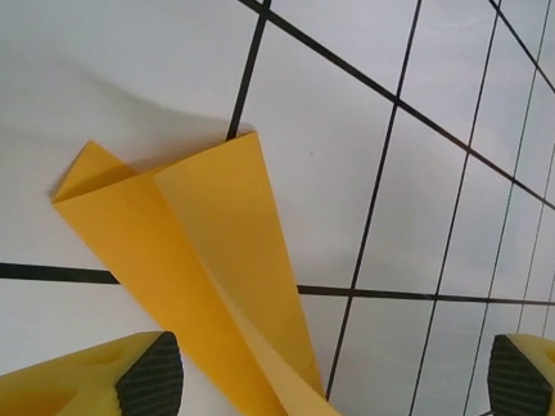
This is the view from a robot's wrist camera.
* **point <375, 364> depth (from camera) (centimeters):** 28.4
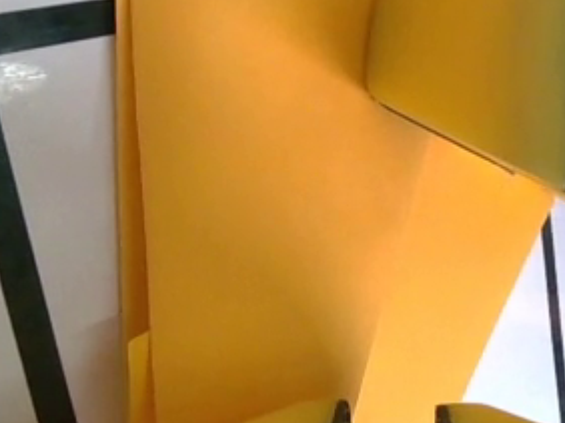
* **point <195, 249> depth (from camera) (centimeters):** 9.8
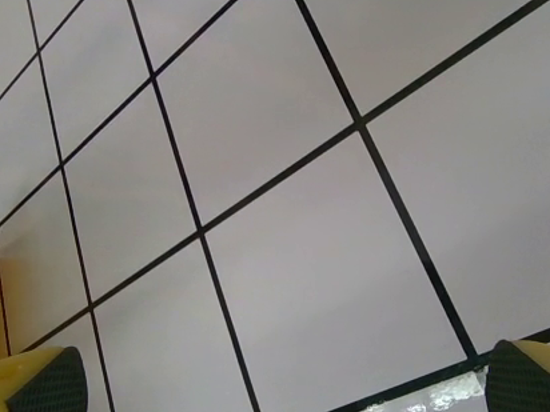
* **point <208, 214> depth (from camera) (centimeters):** 26.5
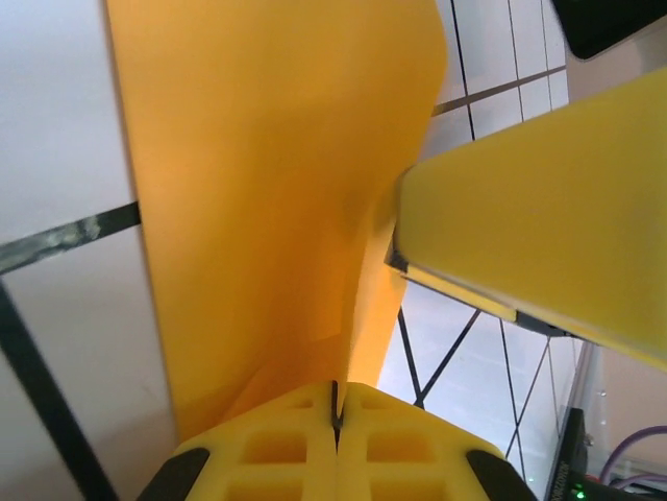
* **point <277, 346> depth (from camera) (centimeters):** 10.0
